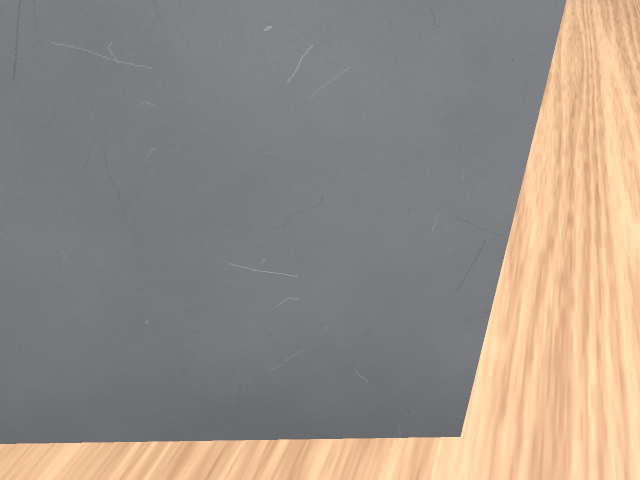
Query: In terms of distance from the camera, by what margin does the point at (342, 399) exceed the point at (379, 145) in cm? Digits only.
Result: 4.4
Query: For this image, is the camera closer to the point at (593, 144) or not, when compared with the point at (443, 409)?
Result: no
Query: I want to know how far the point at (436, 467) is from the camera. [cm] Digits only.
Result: 19.3
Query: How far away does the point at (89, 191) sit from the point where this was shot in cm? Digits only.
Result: 15.0
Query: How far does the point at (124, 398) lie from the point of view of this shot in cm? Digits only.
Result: 18.6
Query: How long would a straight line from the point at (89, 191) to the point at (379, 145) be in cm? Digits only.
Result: 6.8
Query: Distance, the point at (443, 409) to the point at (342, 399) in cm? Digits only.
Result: 3.1
